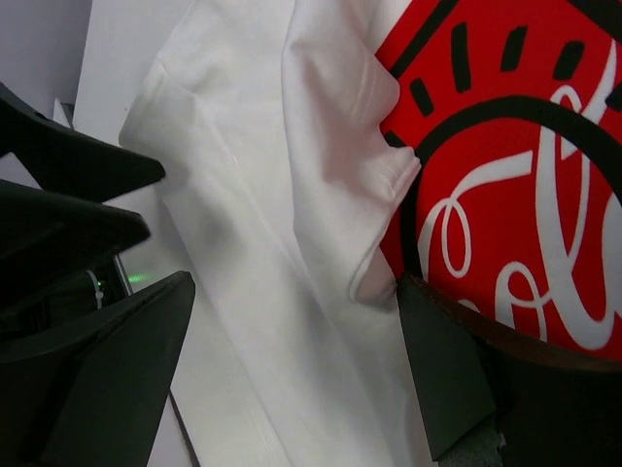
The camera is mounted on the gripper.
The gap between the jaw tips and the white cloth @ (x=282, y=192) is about 0.075 m.
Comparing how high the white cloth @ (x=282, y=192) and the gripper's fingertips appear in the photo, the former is higher.
